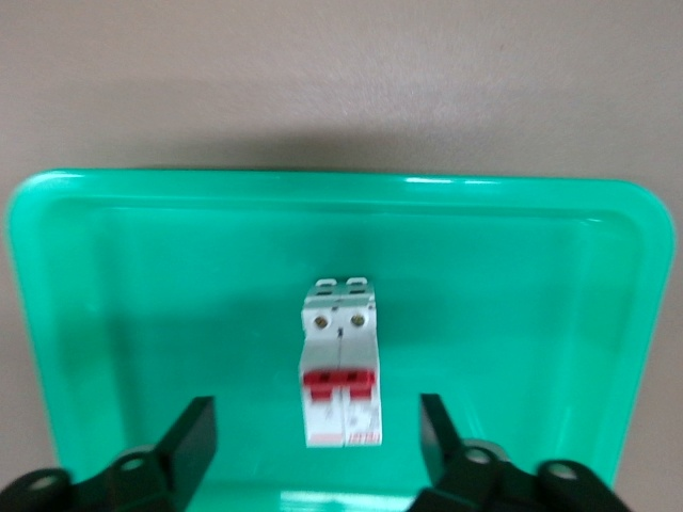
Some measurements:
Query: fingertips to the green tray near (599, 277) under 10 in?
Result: yes
